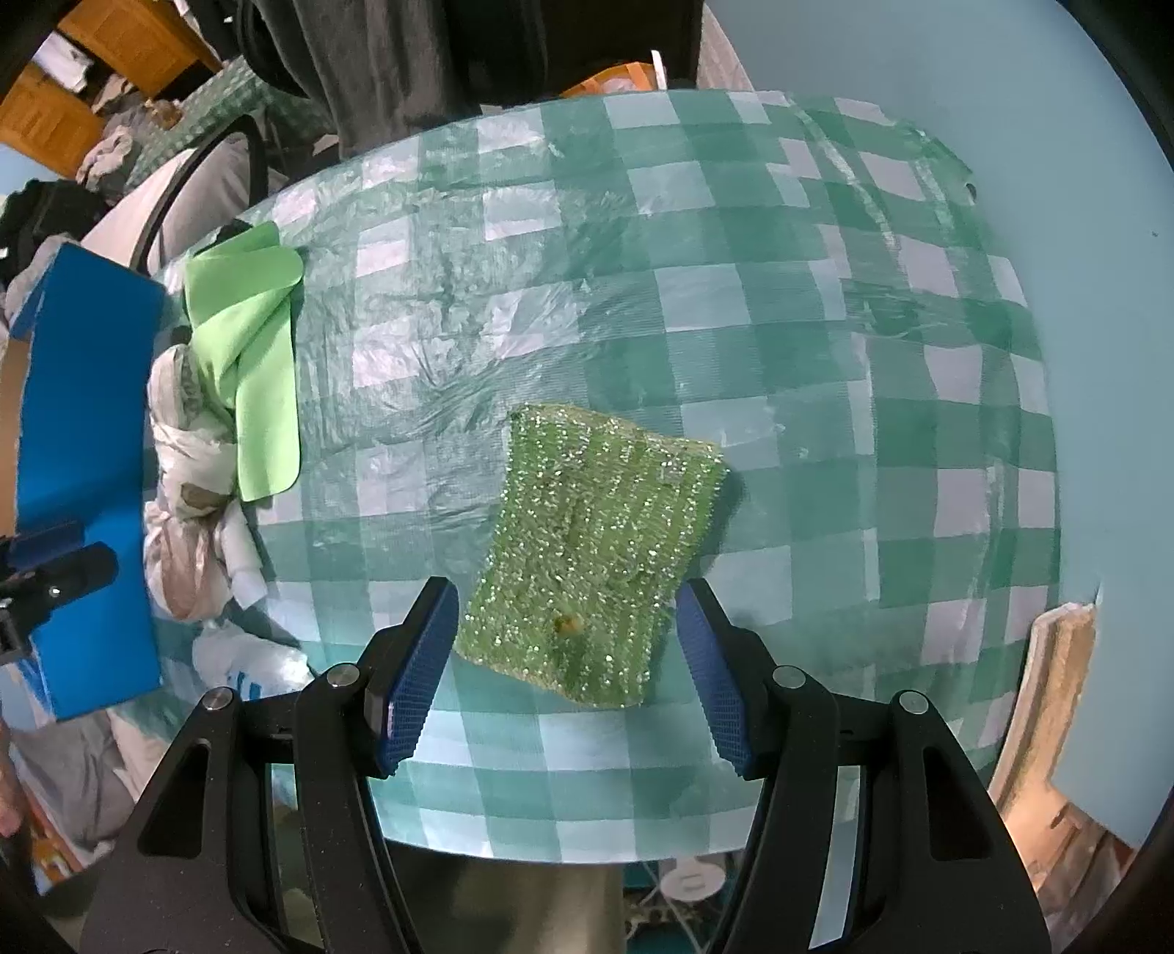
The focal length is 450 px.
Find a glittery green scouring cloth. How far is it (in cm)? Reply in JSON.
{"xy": [601, 528], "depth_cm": 16.3}
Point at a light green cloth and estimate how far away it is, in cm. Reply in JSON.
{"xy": [238, 282], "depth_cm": 17.9}
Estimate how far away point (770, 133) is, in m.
0.17
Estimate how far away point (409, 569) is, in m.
0.18
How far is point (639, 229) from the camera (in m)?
0.18
